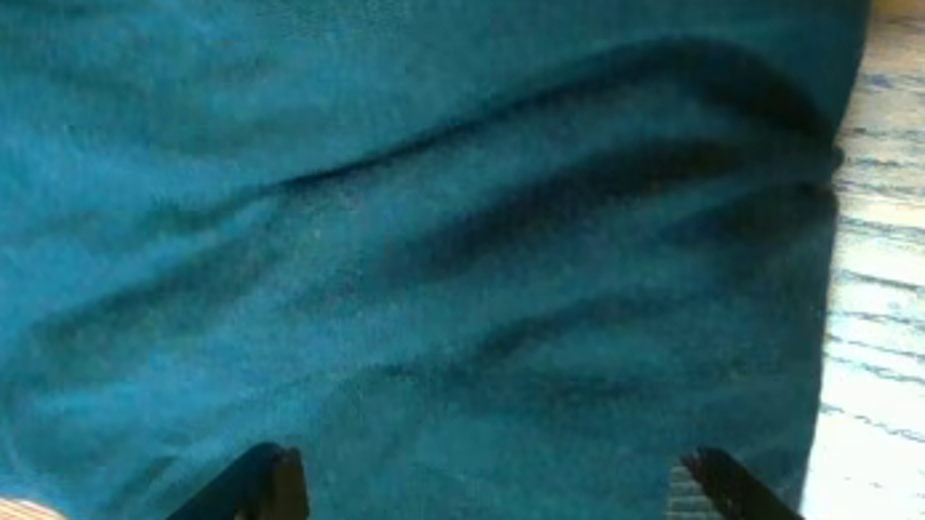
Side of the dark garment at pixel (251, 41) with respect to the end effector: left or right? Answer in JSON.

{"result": "left"}

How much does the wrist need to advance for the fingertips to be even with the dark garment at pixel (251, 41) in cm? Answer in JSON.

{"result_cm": 6.7}

